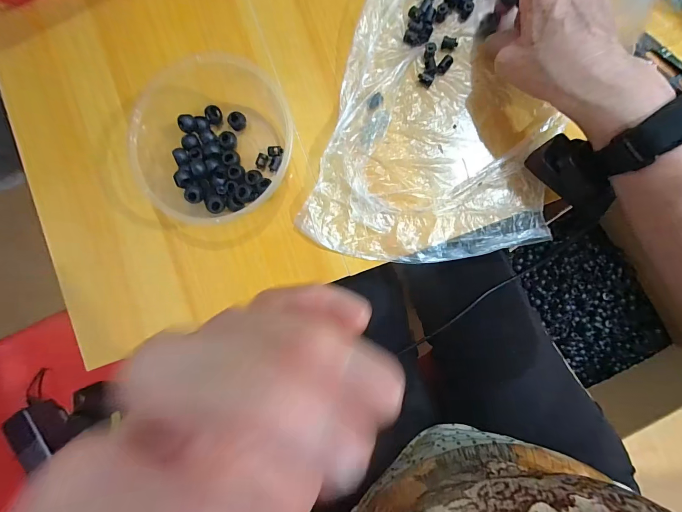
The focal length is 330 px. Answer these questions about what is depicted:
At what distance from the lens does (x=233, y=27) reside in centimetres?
33.7

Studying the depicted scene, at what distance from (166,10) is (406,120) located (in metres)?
0.279

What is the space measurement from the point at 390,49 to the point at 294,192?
162mm

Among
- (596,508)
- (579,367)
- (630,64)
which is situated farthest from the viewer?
(579,367)

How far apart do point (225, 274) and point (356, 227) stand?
14.2 centimetres

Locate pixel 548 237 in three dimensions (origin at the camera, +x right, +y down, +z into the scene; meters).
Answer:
(0.186, -0.017, 0.293)

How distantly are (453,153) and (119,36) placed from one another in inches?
14.51

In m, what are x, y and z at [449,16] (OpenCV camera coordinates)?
(0.102, -0.225, 0.308)

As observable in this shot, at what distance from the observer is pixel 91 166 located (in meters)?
0.351

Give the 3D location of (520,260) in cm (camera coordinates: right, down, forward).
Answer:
(36.1, 0.9, 65.9)

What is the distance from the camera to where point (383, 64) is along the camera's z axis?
0.310m

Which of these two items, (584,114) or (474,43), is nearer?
(584,114)

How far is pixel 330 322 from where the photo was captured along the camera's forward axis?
0.077 metres

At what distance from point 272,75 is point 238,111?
0.050m

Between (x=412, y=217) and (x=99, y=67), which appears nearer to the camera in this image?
(x=412, y=217)

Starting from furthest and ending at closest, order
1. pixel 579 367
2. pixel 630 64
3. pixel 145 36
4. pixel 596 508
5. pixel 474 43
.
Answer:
pixel 579 367 > pixel 145 36 > pixel 474 43 > pixel 630 64 > pixel 596 508

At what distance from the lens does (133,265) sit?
34.2cm

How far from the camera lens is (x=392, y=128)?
0.315m

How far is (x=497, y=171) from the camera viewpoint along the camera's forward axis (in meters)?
0.298

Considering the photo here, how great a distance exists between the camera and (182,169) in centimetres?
31.7

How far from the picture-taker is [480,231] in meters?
0.301

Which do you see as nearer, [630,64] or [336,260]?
[630,64]

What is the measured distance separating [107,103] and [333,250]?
0.958 ft
